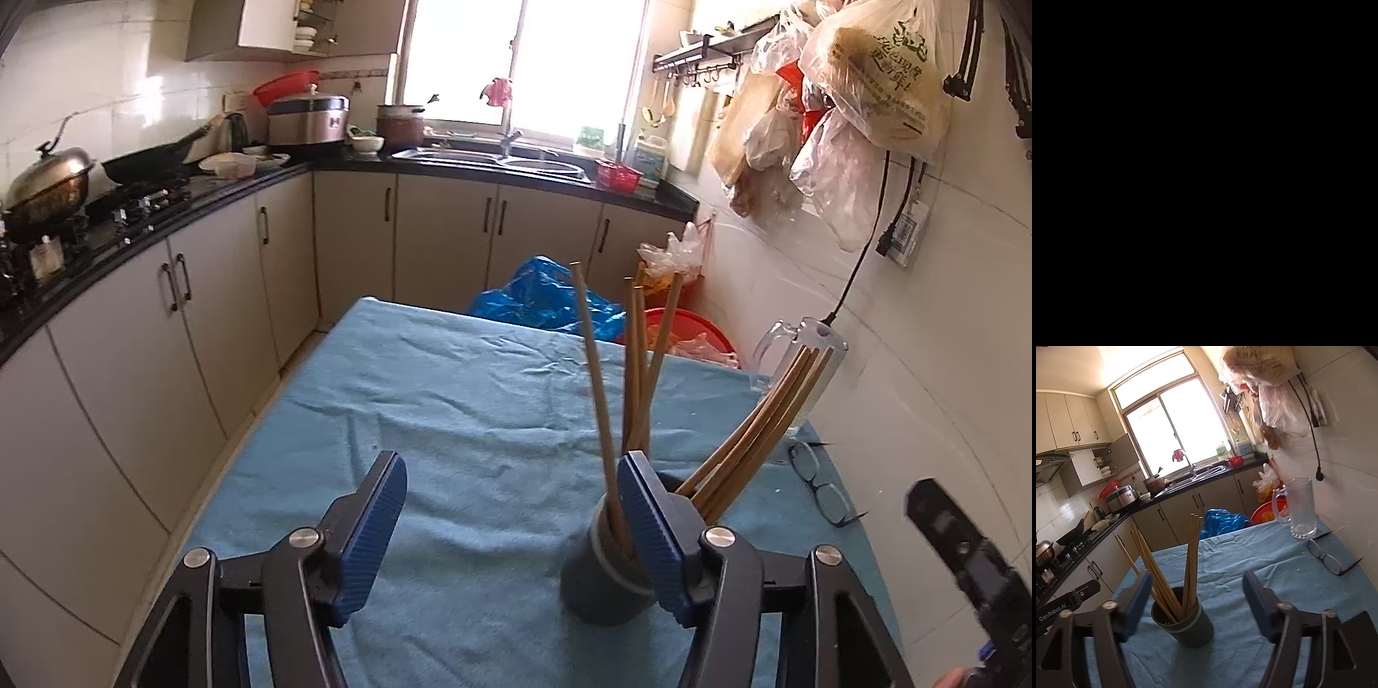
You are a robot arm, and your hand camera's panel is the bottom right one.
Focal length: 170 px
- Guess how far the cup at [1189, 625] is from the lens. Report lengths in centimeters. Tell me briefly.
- 20.3 cm.
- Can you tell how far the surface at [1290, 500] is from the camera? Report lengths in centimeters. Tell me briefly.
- 39.0 cm or so.
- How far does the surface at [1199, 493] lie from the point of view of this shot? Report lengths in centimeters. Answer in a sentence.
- I'd say 145.8 cm.
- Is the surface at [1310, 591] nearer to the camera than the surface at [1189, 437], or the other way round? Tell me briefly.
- the surface at [1310, 591]
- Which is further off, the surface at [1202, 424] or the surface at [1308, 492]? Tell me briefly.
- Probably the surface at [1202, 424].
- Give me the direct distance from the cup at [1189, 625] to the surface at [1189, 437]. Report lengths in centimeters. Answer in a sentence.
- The distance is about 200.9 cm.
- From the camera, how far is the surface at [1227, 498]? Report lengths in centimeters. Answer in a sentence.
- It's roughly 145.1 cm from the lens.
